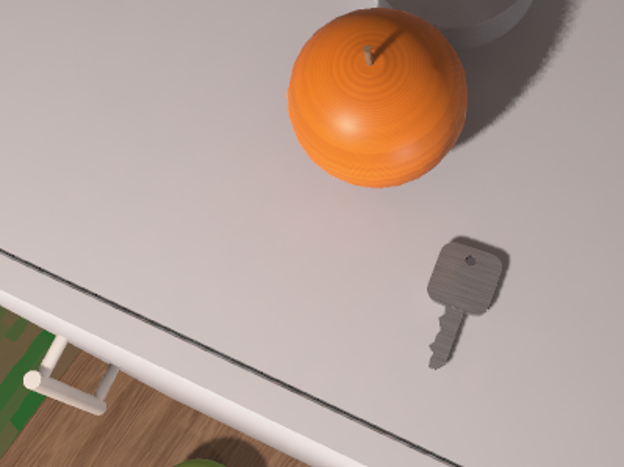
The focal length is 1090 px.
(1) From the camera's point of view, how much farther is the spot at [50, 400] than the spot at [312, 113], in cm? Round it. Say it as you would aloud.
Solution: sixty-four centimetres
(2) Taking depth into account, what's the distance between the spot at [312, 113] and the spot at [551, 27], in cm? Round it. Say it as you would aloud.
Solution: eleven centimetres
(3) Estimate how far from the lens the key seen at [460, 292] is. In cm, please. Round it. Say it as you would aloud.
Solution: thirty-eight centimetres
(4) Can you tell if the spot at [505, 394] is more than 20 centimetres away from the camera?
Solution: yep
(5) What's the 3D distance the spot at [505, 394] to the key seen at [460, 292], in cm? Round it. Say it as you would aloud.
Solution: four centimetres
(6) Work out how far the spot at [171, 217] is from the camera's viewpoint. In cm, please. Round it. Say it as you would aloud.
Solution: forty-one centimetres
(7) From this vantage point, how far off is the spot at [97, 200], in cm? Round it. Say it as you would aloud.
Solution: forty-two centimetres
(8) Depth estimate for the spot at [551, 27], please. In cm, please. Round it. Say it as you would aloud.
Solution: forty-one centimetres
